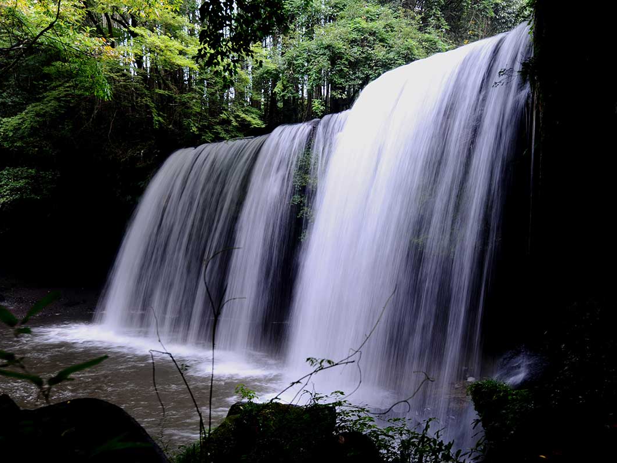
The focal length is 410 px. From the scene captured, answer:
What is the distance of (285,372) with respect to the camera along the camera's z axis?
7307 millimetres

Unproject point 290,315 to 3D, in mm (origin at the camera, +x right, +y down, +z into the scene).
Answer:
(-363, 1712, 8397)

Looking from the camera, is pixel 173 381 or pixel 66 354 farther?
pixel 66 354

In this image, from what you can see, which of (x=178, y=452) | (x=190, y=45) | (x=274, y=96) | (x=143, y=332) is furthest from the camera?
(x=274, y=96)

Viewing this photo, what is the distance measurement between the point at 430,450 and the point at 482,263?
131 inches

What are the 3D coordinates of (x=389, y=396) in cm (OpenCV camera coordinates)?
(116, 236, 588)

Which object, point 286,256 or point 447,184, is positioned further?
point 286,256

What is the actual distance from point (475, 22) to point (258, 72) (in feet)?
31.0

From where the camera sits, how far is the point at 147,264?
1129 cm

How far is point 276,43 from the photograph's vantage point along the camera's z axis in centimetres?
1696

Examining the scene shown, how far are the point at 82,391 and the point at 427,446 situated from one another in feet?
16.5

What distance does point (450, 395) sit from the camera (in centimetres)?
538

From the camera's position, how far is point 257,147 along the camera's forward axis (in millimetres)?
10682

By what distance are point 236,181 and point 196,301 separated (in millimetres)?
3135

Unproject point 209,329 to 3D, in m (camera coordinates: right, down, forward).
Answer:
(-2.33, 2.30, 9.67)

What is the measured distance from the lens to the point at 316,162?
9.09 m

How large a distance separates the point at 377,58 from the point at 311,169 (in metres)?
6.57

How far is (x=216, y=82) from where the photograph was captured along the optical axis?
1402 centimetres

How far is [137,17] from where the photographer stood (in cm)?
1237

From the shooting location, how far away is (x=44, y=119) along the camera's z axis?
1183cm

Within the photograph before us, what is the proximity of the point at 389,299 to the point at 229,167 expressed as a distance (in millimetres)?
6066

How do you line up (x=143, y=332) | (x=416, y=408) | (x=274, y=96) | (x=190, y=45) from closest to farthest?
1. (x=416, y=408)
2. (x=143, y=332)
3. (x=190, y=45)
4. (x=274, y=96)

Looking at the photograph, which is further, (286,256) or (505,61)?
(286,256)
